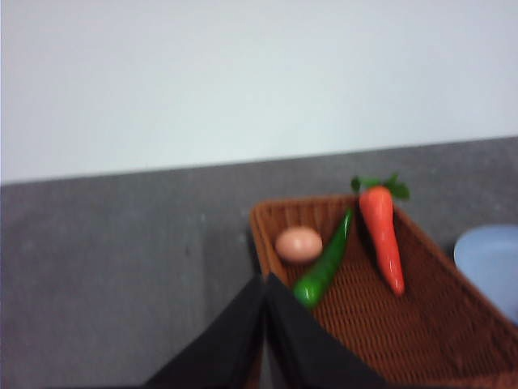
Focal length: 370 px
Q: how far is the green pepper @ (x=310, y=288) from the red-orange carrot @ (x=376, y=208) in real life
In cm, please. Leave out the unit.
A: 14.7
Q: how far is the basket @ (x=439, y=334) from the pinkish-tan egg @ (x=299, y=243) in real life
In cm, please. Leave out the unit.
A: 17.1
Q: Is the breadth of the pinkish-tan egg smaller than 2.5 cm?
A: No.
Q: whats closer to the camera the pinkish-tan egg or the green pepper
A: green pepper
